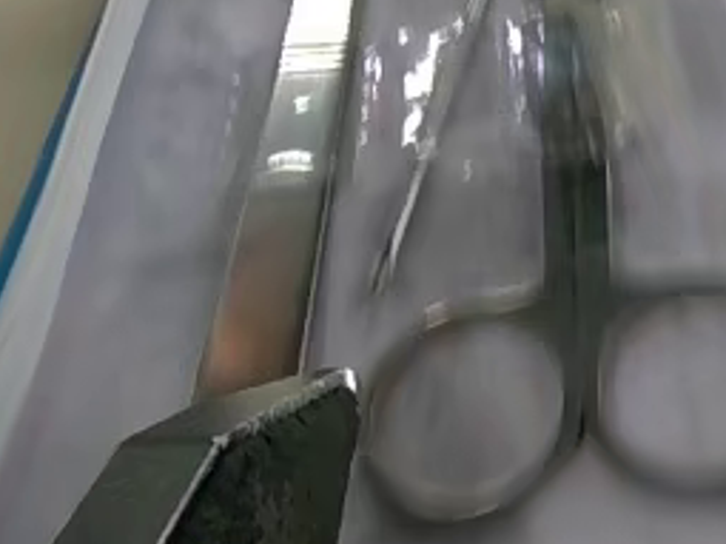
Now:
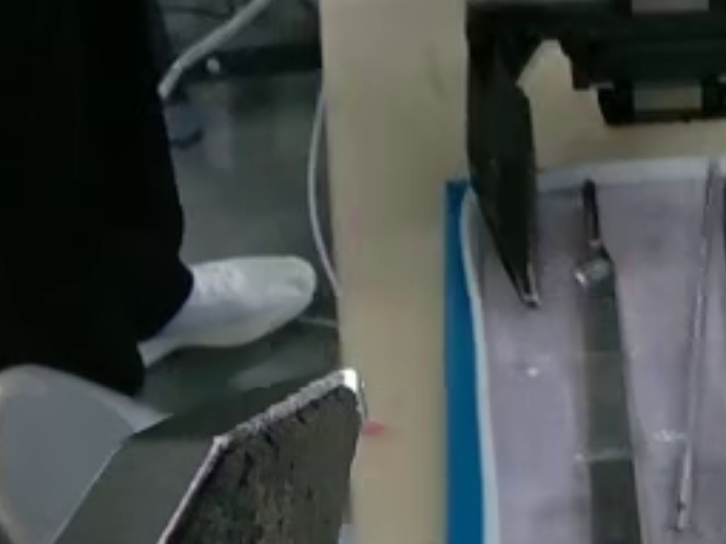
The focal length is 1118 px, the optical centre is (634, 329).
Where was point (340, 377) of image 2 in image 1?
on the gripper
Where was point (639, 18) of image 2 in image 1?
out of view
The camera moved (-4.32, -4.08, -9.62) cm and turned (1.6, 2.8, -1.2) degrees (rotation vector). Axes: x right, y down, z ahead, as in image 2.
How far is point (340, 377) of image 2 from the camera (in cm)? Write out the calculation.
Same point in image 1: it moves with the camera, so can't triangulate
Estimated depth ≈ 10.1 cm
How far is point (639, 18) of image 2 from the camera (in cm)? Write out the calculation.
Same point in image 1: out of view, so can't triangulate
Estimated depth ≈ 28.9 cm
